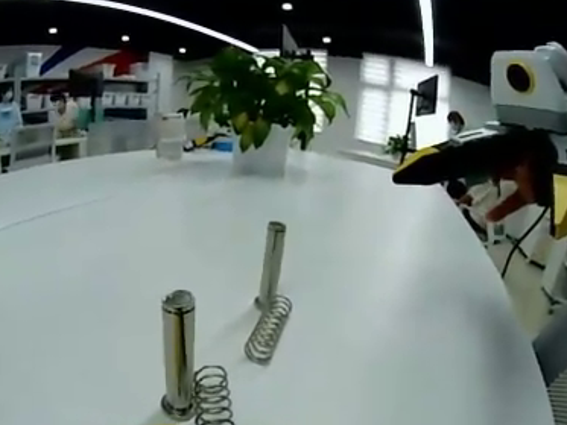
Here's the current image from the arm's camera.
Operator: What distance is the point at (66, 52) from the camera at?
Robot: approximately 443.0 centimetres
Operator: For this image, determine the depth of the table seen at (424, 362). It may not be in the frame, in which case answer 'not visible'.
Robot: approximately 17.3 centimetres
